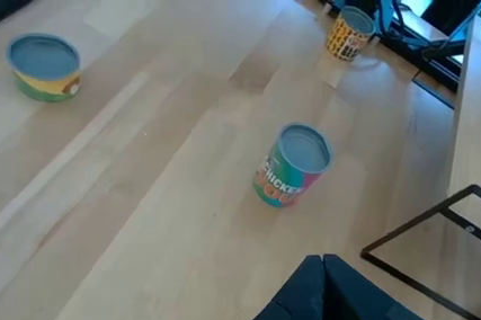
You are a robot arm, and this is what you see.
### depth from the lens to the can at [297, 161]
roughly 38.8 cm

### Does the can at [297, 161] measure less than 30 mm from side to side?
no

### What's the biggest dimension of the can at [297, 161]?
roughly 10.1 cm

